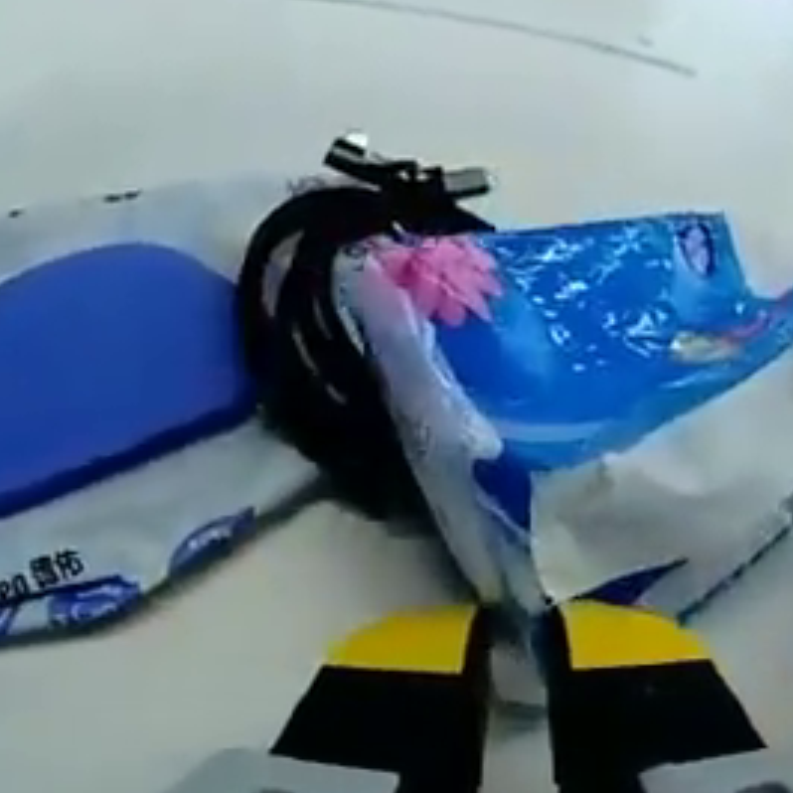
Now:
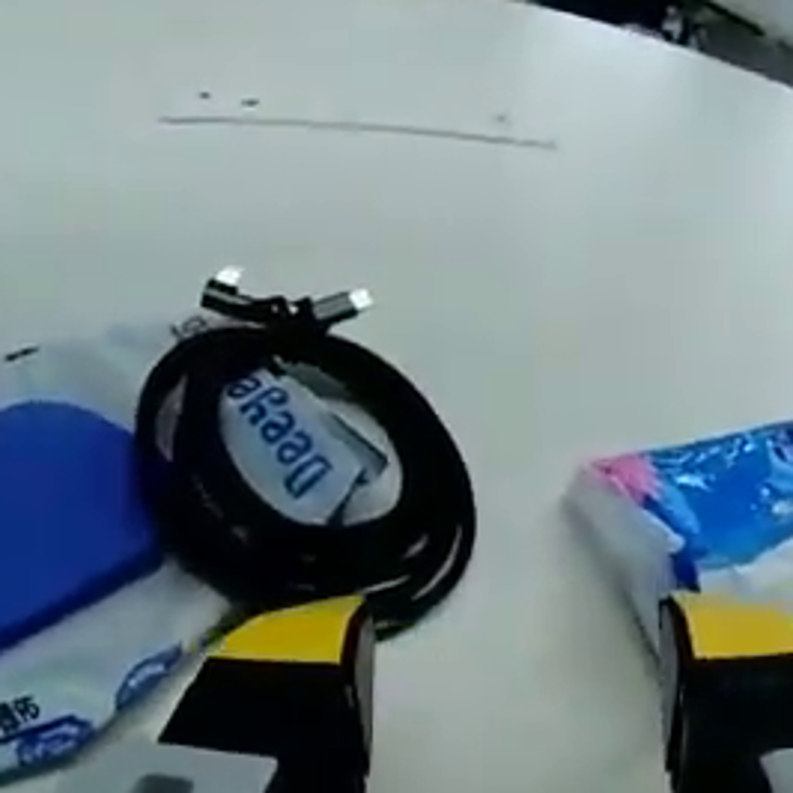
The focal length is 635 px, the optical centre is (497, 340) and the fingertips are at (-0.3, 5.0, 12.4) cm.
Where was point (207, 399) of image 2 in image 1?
[320, 257]
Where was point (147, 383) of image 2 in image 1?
[256, 235]
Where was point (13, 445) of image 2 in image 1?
[101, 285]
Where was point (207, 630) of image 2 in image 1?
[284, 497]
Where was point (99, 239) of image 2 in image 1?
[216, 98]
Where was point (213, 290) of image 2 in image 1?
[338, 149]
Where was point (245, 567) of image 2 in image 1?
[337, 430]
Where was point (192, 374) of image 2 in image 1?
[306, 231]
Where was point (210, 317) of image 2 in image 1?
[330, 176]
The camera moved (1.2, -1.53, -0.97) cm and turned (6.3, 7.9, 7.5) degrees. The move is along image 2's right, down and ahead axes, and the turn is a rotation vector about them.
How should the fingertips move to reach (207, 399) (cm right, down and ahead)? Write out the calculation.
Match in image 1: (320, 257)
Lens distortion: too large to triangulate
Estimated depth ≈ 18.0 cm
Right of the camera ≈ -8.9 cm
Down from the camera ≈ 1.8 cm
Offset = (right, down, depth) - fingertips = (-8.9, 1.8, 18.0) - (-0.3, 5.0, 12.4) = (-8.6, -3.2, 5.6) cm
Would the fingertips close on that exact spot? no
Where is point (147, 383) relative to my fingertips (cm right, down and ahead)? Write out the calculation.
Match in image 1: (256, 235)
Lens distortion: too large to triangulate
Estimated depth ≈ 17.3 cm
Right of the camera ≈ -10.8 cm
Down from the camera ≈ 1.3 cm
Offset = (right, down, depth) - fingertips = (-10.8, 1.3, 17.3) - (-0.3, 5.0, 12.4) = (-10.5, -3.7, 4.9) cm
Would the fingertips close on that exact spot? no
